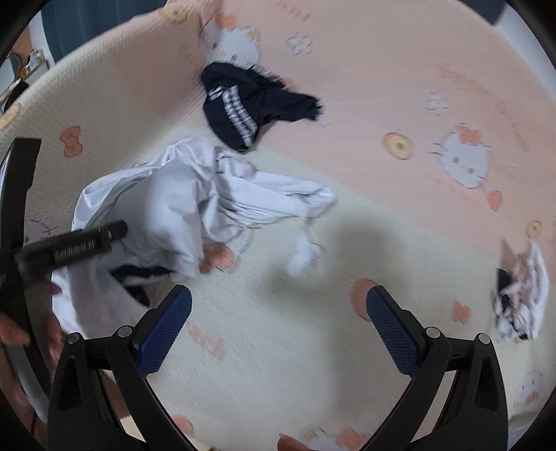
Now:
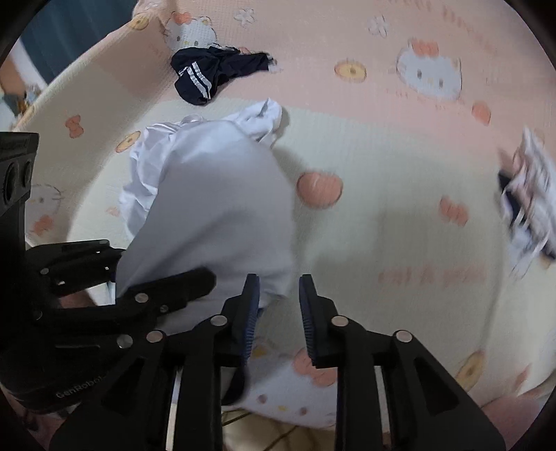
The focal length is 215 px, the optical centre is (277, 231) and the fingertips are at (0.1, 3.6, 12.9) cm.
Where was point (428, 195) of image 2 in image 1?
[446, 300]
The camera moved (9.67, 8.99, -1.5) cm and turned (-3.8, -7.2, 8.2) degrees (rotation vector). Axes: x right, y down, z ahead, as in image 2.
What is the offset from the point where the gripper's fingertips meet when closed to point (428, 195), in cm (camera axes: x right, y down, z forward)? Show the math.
In image 1: (446, 300)
Lens distortion: too large to triangulate
Depth by eye ≈ 19.9 cm
Right of the camera ≈ 17.5 cm
Down from the camera ≈ -4.2 cm
From the fingertips = (right, down, depth) - fingertips = (17.5, -4.2, 19.9) - (0.1, 3.6, 12.9) = (17.4, -7.8, 7.0) cm
Between the fingers? no
